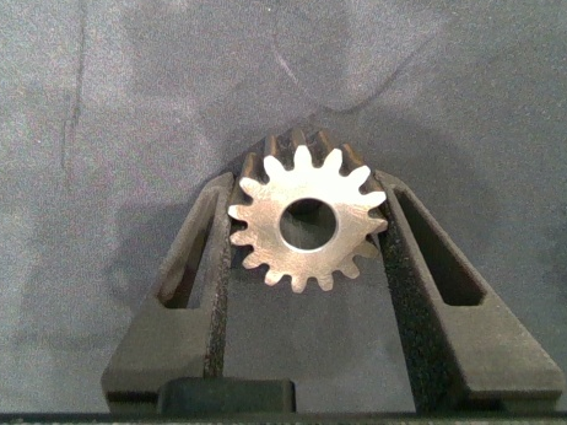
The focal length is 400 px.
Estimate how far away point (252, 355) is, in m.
0.15
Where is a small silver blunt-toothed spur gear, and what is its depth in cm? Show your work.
Location: (334, 227)
Edge pixels: (234, 189), (376, 232)
Size in the image = √((376 - 234)² + (232 - 189)²) = 148 px
Actual size ≈ 3.8 cm
Distance = focal length · actual size / size in the image = 400 · 3.8 / 148 = 10.3 cm
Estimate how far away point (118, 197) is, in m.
0.12
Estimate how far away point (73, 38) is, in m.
0.11
